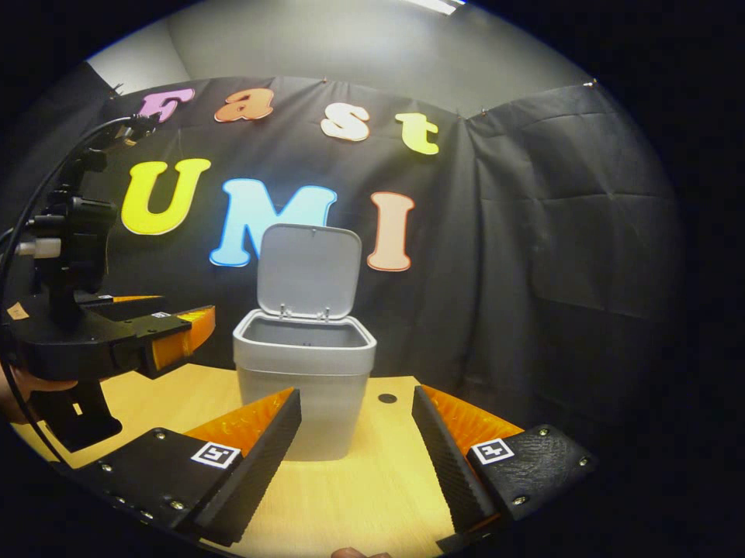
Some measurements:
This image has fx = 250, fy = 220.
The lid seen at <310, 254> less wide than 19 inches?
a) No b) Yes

b) Yes

